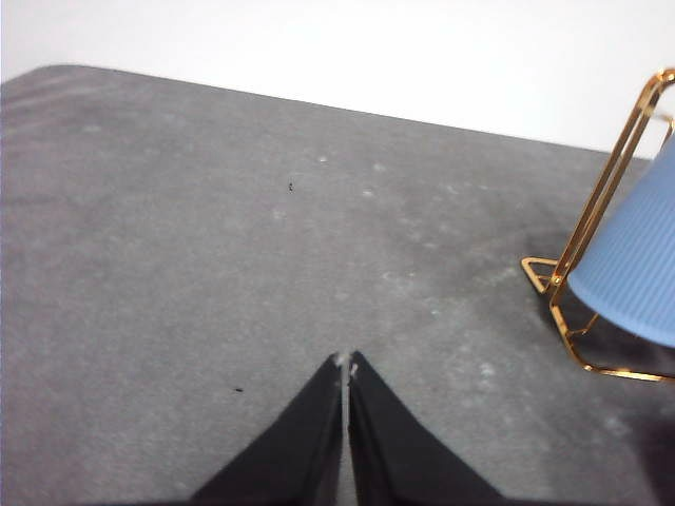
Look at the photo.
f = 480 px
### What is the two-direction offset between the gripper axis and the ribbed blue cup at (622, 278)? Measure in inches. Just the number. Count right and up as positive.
[6.4, -1.7]

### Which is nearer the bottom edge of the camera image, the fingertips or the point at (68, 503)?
the point at (68, 503)

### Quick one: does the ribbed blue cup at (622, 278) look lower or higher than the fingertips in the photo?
higher

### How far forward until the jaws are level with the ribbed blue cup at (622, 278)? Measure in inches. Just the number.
6.2

